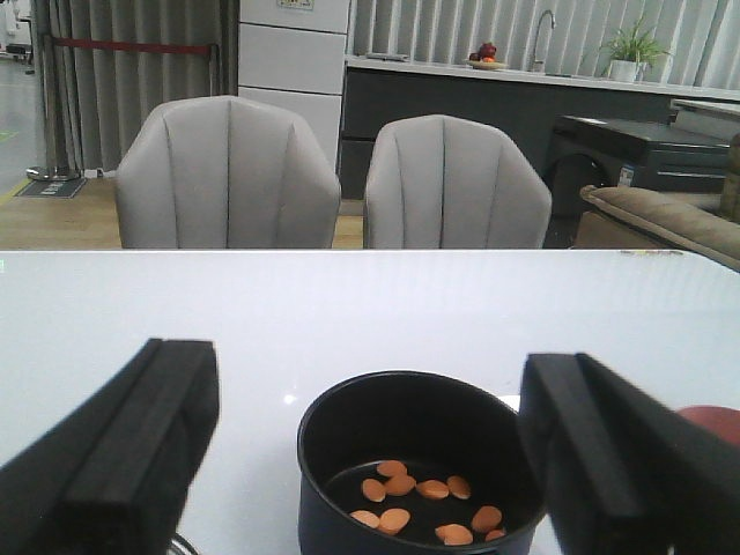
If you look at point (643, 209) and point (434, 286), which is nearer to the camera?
point (434, 286)

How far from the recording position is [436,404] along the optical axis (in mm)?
452

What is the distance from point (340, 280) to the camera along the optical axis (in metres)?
0.823

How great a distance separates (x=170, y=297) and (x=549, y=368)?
0.688 metres

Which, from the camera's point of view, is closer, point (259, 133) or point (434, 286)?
point (434, 286)

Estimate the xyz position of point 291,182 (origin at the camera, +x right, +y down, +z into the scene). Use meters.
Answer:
(-0.184, -0.163, 1.322)

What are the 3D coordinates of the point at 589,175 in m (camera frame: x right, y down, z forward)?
(0.829, -0.291, 2.167)

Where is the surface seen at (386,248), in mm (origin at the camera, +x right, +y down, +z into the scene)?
(38, -9, 1357)

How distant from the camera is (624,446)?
0.272 ft

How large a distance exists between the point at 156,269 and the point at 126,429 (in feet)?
2.496

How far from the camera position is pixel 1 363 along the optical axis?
56.3 cm

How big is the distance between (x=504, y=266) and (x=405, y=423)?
51.9 centimetres

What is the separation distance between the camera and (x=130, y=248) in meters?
1.224

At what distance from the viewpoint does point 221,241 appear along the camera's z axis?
1.359 metres

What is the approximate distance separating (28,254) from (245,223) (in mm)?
594

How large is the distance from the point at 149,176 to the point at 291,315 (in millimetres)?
671

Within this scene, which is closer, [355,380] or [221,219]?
[355,380]

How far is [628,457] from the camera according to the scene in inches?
3.20

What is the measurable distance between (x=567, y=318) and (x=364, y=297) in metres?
0.279

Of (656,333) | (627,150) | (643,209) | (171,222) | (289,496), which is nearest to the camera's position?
(289,496)

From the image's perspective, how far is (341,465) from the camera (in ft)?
1.505

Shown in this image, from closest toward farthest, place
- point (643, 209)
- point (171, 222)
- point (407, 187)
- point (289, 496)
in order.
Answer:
1. point (289, 496)
2. point (171, 222)
3. point (407, 187)
4. point (643, 209)

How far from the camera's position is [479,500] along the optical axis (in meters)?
0.441
